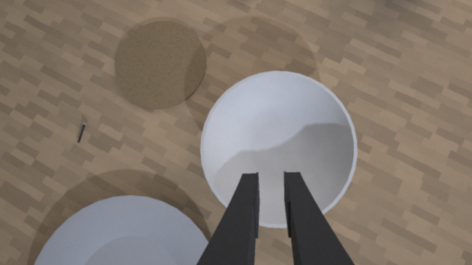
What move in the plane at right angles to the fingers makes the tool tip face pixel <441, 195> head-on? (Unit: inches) right by 6.8 inches, down by 3.0 inches
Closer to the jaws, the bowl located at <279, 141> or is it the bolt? the bowl
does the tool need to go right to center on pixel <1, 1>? no
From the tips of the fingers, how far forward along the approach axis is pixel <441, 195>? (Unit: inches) 4.9 inches
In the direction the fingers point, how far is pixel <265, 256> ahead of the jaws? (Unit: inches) 4.2 inches
